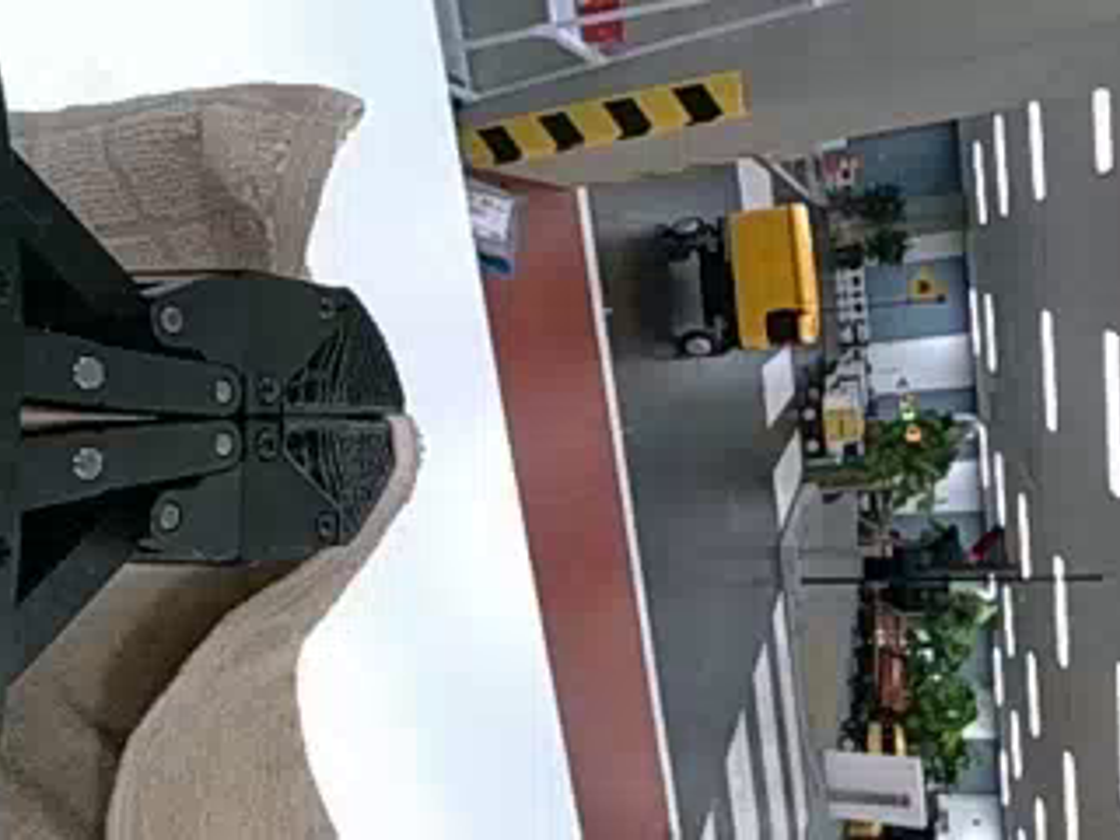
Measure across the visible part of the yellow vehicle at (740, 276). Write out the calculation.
True size ≈ 69.4 cm
Edge pixels: (733, 215), (750, 347)
Size in the image = √((750 - 733)² + (347 - 215)²) = 133 px
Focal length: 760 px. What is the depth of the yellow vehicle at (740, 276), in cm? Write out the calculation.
Distance from the camera = focal length · true size / size in the image = 760 · 69.4 / 133 = 396.6 cm
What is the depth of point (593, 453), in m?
2.898
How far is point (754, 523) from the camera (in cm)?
587.7
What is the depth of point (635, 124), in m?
1.976
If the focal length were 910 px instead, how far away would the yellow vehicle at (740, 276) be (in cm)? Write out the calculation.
Distance from the camera = focal length · true size / size in the image = 910 · 69.4 / 133 = 474.8 cm
